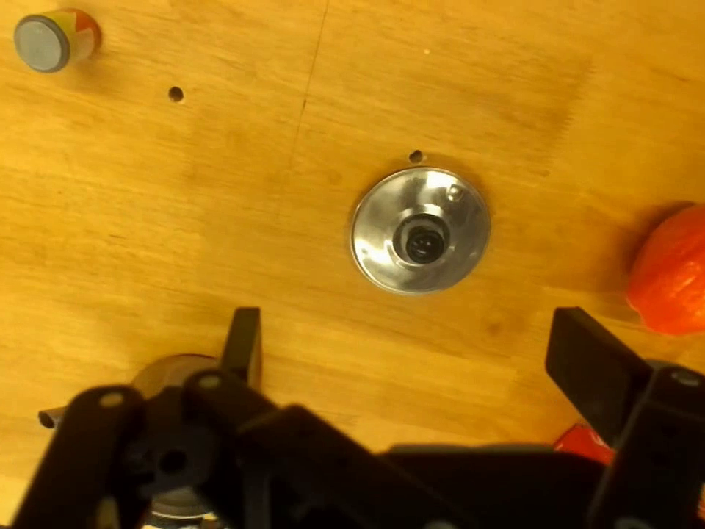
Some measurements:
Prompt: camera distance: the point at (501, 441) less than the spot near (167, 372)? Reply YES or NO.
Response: NO.

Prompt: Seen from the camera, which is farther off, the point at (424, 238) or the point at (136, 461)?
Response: That would be the point at (424, 238).

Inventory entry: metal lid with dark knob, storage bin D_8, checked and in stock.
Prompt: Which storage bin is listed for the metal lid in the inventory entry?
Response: D_8

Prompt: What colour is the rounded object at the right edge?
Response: Red-orange

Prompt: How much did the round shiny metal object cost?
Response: The photo can't tell me what it cost.

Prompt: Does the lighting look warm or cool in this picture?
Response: Warm, yellowish

